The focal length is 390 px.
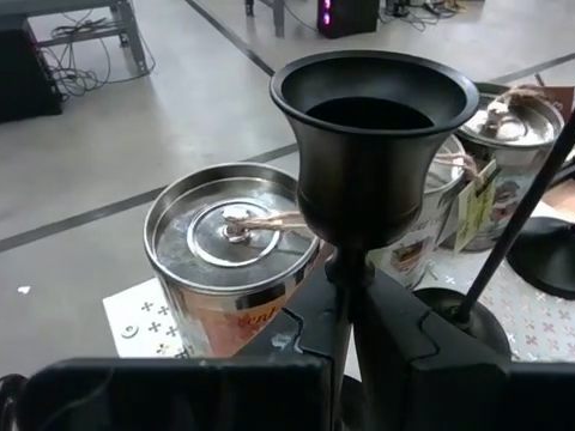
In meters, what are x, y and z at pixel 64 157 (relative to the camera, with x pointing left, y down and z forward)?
(1.188, -0.309, 2.116)

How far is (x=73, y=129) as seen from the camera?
2304 mm

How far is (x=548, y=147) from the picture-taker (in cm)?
20.8

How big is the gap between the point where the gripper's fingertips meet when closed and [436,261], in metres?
0.17

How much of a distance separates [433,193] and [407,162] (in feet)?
0.37

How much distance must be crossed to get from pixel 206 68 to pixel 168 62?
306 millimetres

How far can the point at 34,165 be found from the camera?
2.07m

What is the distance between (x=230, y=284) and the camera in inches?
5.79

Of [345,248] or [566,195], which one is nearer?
[345,248]

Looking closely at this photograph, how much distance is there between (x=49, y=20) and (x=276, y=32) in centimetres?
166.5

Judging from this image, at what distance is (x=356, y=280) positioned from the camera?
0.09 metres

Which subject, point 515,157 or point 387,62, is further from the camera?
point 515,157

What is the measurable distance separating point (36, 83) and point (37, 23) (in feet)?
1.78

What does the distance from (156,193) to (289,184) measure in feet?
5.97

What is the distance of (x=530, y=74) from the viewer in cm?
260.9

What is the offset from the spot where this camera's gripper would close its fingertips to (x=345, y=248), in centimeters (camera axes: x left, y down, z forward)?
(0.3, -1.3, -2.3)

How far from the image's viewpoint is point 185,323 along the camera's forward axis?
0.17 metres

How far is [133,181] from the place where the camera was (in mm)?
1956

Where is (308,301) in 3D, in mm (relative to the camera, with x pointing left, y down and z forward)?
(-4, 18, 80)

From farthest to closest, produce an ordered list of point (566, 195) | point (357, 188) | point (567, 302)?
point (566, 195) → point (567, 302) → point (357, 188)

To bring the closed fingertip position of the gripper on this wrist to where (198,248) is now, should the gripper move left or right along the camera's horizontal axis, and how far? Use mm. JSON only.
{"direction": "left", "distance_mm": 52}

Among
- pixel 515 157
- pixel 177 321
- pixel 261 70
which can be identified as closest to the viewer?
pixel 177 321

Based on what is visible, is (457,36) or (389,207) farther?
(457,36)

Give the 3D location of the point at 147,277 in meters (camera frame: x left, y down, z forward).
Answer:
(0.539, 0.240, 1.528)

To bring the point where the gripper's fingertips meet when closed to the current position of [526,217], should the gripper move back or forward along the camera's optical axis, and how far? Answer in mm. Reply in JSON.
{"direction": "forward", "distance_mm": 33}

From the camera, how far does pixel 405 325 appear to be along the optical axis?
0.224ft

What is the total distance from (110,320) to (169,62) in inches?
119.73
